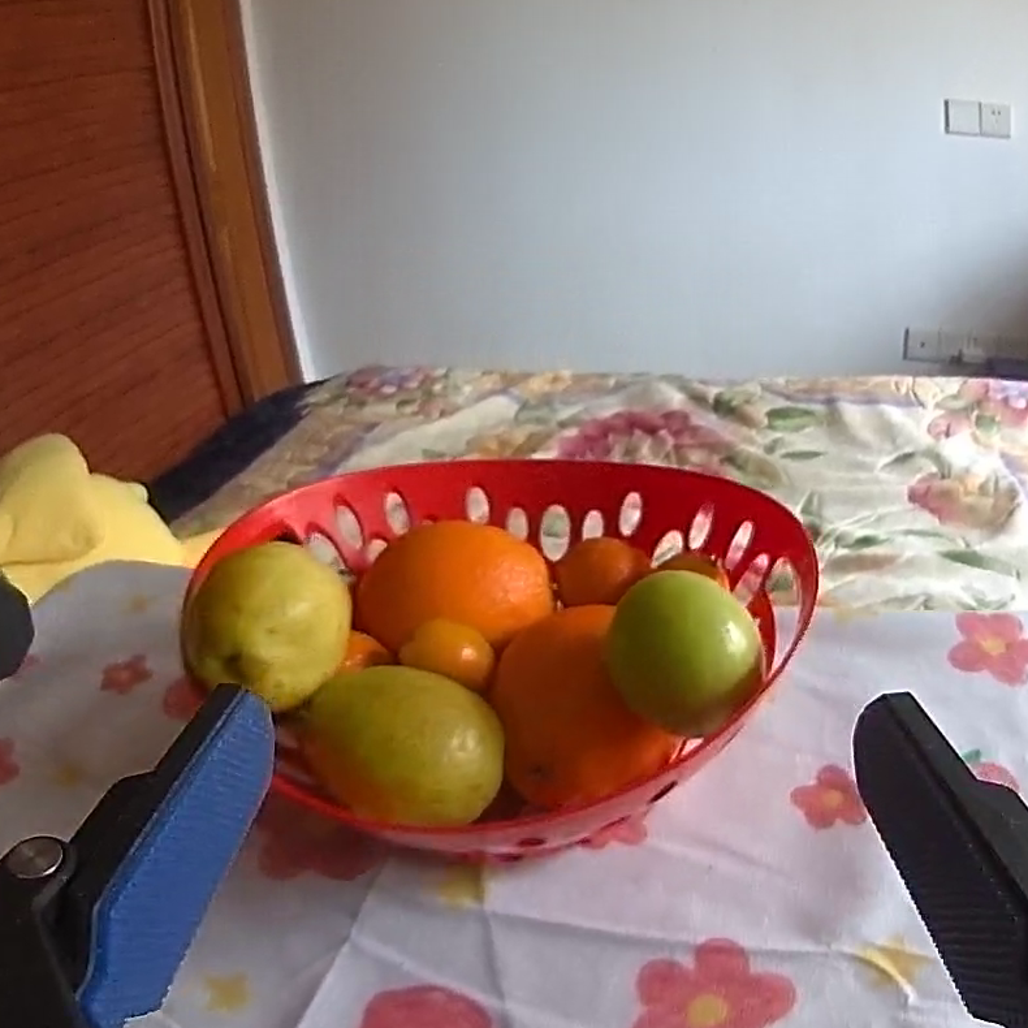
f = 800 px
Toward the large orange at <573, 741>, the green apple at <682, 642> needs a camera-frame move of 0.03 meters to the left, 0.04 meters down and 0.02 meters forward.
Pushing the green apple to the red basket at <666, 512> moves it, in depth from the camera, farther
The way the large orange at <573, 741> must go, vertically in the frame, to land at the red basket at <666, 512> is up.
